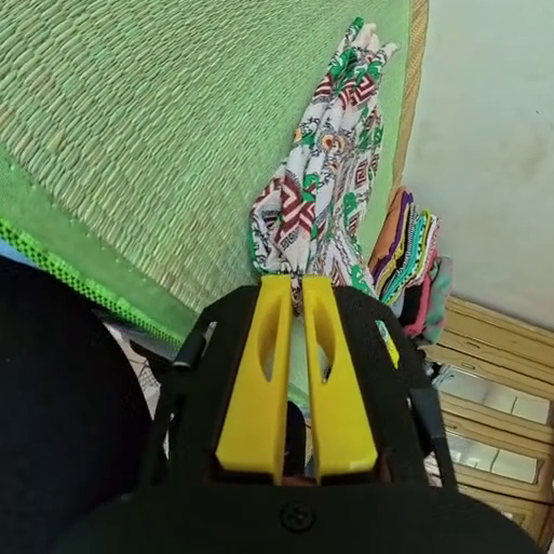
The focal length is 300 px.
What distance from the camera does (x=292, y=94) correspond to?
273 millimetres

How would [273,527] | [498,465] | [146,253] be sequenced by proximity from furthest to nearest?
[498,465] → [146,253] → [273,527]

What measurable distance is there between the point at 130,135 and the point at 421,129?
1203mm

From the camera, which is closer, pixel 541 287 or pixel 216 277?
pixel 216 277

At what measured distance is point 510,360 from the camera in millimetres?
1554

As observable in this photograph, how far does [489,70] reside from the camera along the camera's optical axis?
26.60 inches

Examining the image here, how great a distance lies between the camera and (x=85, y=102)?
0.109 m

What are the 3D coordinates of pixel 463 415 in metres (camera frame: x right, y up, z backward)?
(1.130, -0.840, -1.519)

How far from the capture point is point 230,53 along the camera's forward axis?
0.179 meters

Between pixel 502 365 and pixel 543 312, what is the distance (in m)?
0.445

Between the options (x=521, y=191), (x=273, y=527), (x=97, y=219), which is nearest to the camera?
(x=273, y=527)

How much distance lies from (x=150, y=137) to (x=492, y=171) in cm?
129.1

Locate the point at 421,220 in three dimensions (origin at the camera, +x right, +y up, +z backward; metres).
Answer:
(0.625, 0.248, -1.220)

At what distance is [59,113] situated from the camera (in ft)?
0.329

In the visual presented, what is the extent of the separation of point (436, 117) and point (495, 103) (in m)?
0.232

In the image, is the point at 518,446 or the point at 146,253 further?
the point at 518,446

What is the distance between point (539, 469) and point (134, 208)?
2.370m

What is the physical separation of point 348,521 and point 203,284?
0.695ft

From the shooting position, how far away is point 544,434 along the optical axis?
1.296 meters

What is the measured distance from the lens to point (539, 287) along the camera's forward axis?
134.4 centimetres

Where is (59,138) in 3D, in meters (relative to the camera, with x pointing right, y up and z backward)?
(-0.094, 0.060, -0.105)

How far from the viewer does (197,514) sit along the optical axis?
0.151 ft

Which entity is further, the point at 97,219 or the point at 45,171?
the point at 97,219
